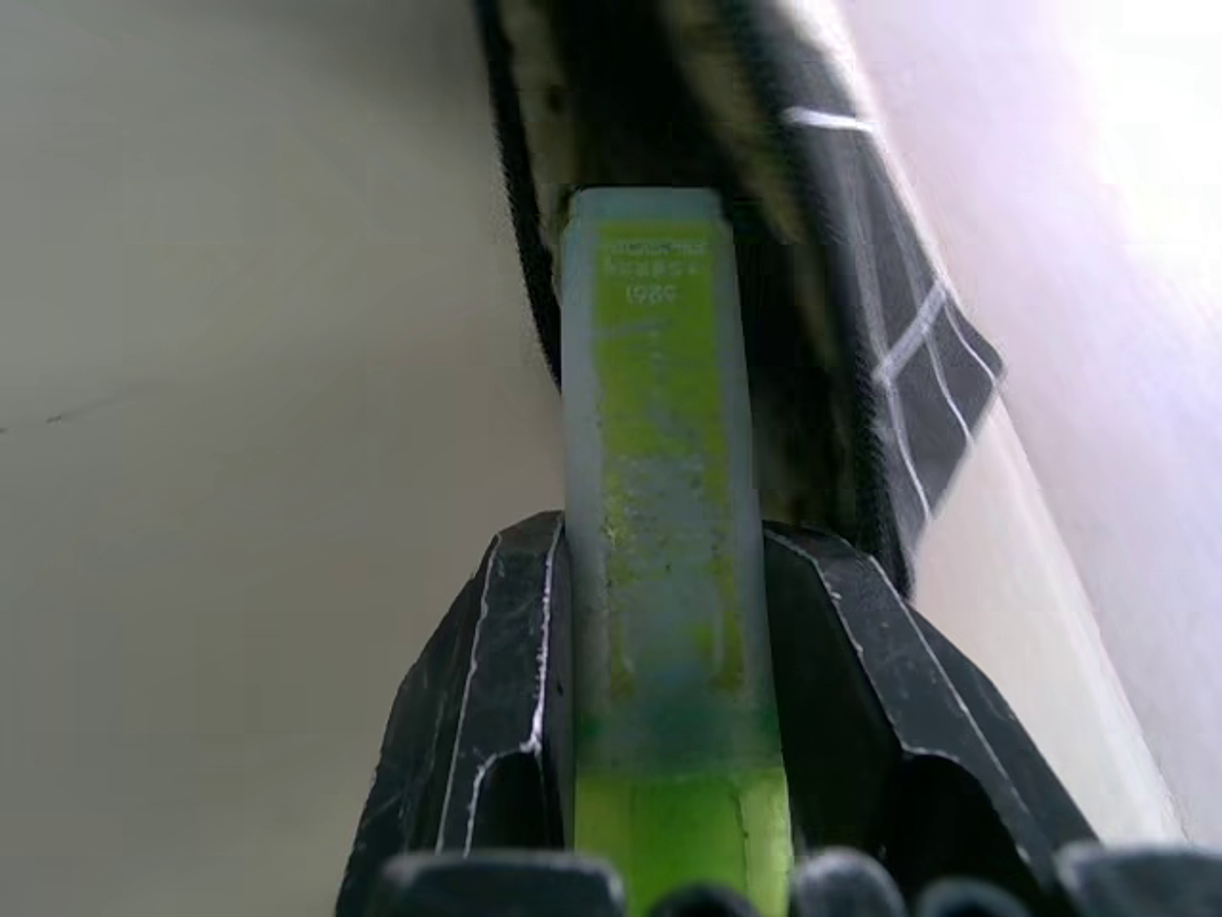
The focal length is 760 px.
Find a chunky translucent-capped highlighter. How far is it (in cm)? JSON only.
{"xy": [659, 518], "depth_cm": 8.8}
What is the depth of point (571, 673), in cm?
8.1
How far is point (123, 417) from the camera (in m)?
0.122
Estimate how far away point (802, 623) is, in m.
0.077
